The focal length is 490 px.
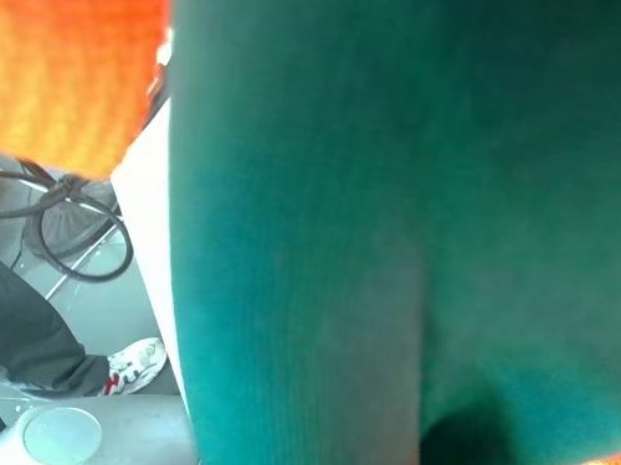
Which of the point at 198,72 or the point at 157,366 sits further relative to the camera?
the point at 157,366

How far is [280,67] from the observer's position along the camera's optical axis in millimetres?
52

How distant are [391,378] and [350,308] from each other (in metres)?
0.01

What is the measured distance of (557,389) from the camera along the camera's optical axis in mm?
65

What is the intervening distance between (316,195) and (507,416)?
0.04 m

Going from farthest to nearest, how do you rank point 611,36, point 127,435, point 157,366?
1. point 157,366
2. point 127,435
3. point 611,36

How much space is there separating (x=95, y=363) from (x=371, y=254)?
3.699ft

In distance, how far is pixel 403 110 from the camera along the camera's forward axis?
0.05 metres

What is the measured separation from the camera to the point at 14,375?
823 mm

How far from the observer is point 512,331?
0.06 metres

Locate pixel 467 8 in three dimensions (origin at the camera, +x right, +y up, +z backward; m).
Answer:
(0.016, 0.023, -0.051)

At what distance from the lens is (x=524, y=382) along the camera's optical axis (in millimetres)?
64

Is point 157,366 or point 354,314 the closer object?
point 354,314

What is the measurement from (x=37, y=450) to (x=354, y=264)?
1.187ft

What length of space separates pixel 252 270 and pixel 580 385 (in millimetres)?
47

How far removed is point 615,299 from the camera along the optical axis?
0.06 m

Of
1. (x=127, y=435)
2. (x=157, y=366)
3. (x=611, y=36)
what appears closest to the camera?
(x=611, y=36)

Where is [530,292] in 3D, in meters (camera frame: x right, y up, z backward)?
(0.027, -0.007, -0.061)

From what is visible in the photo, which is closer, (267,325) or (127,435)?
(267,325)

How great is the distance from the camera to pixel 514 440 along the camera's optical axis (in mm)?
65

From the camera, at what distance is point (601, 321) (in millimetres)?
63

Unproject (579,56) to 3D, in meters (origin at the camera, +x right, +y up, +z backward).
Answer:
(0.029, 0.019, -0.053)
